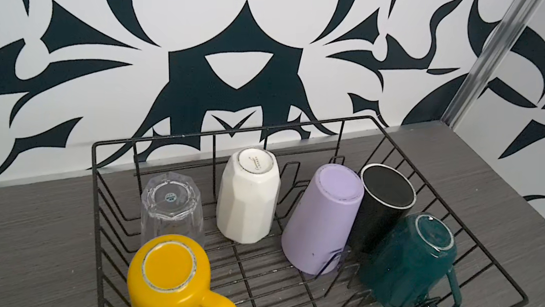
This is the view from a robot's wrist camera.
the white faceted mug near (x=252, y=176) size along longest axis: 0.12 meters
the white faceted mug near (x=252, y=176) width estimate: 0.07 meters
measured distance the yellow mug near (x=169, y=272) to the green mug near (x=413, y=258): 0.27 meters
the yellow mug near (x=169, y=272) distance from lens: 0.32 meters
